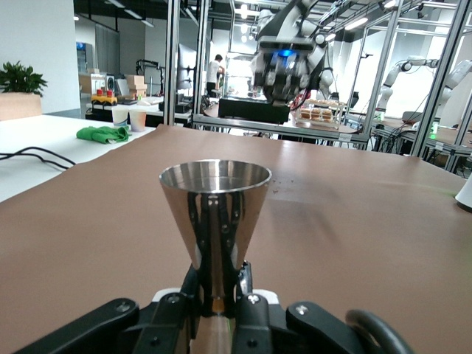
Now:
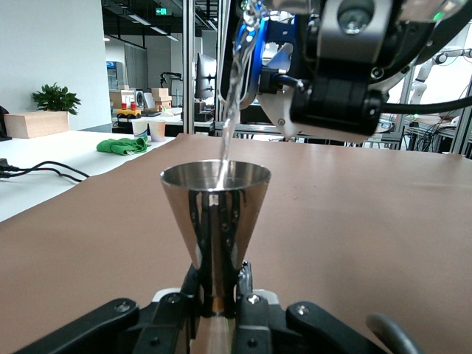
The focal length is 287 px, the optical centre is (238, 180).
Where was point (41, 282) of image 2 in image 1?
[49, 261]
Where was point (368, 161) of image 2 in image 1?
[338, 160]
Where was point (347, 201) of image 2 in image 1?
[321, 195]
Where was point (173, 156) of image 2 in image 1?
[156, 147]
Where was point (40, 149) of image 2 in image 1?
[16, 133]
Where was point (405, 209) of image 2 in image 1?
[371, 204]
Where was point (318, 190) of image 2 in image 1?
[295, 185]
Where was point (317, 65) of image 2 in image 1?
moved
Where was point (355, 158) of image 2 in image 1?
[327, 156]
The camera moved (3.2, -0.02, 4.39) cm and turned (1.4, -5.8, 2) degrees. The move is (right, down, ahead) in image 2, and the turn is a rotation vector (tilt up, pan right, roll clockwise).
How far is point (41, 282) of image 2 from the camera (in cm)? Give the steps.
Match in image 1: (49, 261)
Lens distortion: small
With the camera's turn undone = (49, 261) rotated by (-1.4, 5.8, -2) degrees = (90, 269)
Disparity in x = 90 - 41 = 49 px
Pixels from centre = 90 - 238 = -148 px
Depth = (focal length * move right - pixels from centre * move ahead) / disparity = (287 * 3.2 - (-148) * 4.39) / 49 = (918.4 - (-649.72)) / 49 = 1568.12 / 49 = 32.0 cm
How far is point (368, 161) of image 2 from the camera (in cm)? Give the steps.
Match in image 1: (338, 160)
Lens distortion: small
With the camera's turn undone = (338, 160) rotated by (-1.4, 5.8, -2) degrees = (371, 162)
Disparity in x = 371 - 368 = 3 px, too small to triangulate
Depth ~ 98.5 cm
